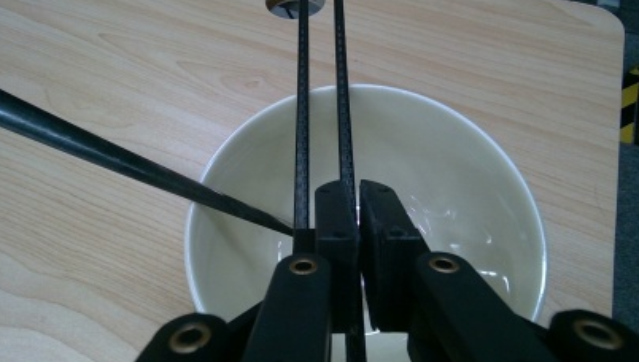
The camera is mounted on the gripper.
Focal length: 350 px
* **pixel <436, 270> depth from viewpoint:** 0.067 meters
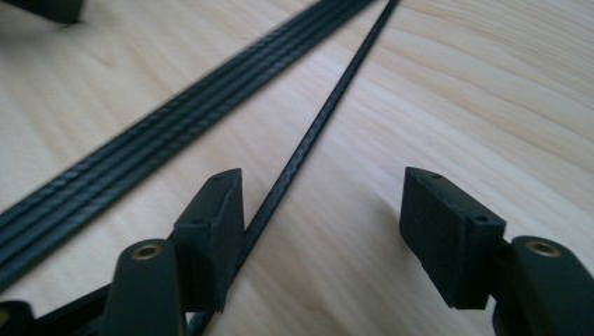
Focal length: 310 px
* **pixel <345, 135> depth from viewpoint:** 0.124 meters
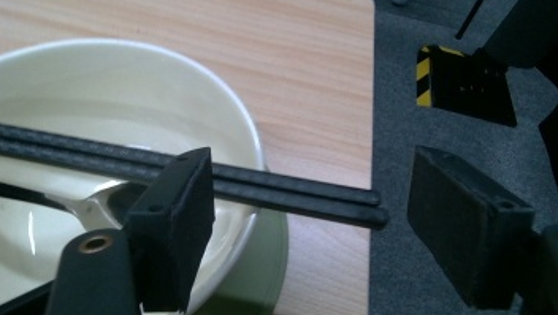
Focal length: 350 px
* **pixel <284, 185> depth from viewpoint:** 0.110 meters
